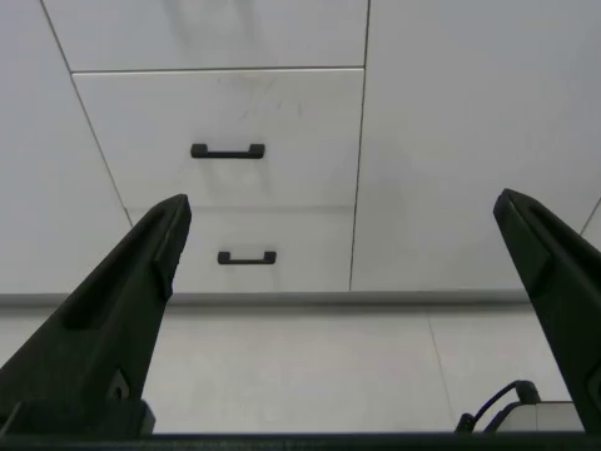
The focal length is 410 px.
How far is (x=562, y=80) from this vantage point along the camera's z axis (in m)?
0.516

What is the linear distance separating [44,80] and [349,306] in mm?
649

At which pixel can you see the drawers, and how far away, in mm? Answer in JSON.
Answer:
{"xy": [228, 152], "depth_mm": 567}

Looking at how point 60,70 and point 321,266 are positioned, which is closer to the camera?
point 60,70

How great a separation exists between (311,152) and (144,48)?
9.67 inches

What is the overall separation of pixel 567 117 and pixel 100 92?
62.5 cm

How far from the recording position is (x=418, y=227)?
67.2 cm

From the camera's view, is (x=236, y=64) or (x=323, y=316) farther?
(x=323, y=316)

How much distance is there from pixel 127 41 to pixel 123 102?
79mm

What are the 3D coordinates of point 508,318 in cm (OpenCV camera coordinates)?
(43.3, 19.4, 83.4)

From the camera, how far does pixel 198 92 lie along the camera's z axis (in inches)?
21.20

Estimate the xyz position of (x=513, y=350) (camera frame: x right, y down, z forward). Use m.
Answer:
(0.417, 0.244, 0.784)

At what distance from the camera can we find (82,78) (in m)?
0.535

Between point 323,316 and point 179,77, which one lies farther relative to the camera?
point 323,316

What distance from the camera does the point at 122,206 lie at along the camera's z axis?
66.3 centimetres

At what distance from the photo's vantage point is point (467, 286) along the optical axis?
0.763 meters

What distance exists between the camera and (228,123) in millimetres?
563

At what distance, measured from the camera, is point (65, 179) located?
0.634m
